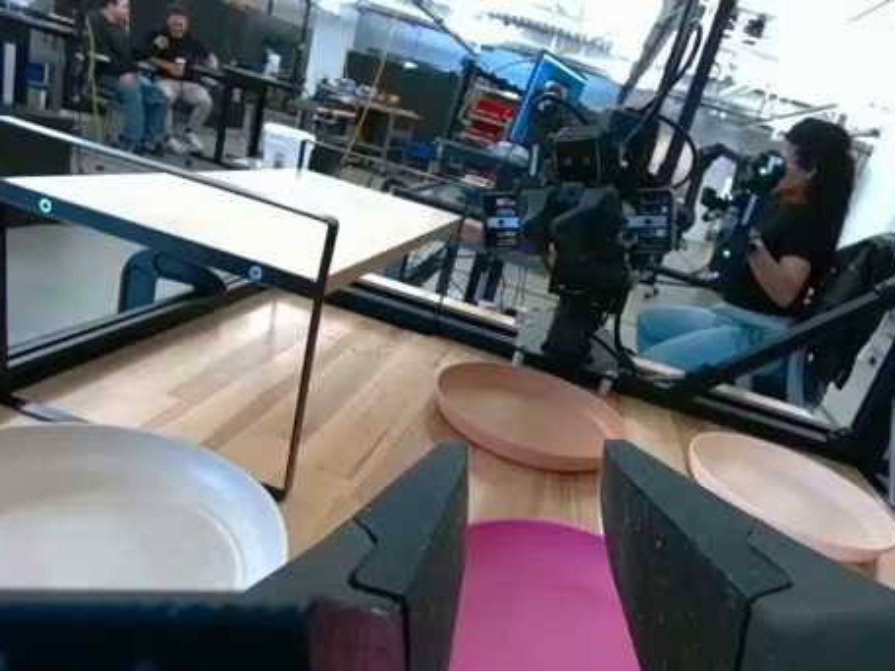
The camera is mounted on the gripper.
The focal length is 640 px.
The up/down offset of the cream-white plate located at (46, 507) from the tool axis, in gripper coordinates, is 5.1 in down.
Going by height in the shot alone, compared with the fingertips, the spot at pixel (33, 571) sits lower.
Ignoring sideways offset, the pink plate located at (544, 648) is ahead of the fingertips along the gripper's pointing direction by 6.6 in.
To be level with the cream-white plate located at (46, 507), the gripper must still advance 7.3 in.
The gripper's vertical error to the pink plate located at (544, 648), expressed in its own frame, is 8.0 in down.
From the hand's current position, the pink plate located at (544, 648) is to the right.
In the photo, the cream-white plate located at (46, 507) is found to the left of the gripper.
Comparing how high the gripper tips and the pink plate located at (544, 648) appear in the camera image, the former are higher.
